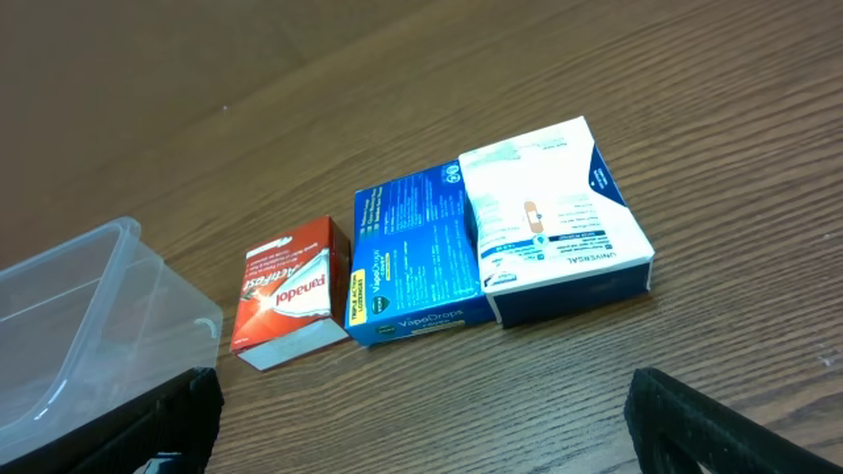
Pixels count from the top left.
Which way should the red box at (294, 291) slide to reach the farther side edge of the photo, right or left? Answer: right
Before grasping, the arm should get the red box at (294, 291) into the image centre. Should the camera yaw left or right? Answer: left
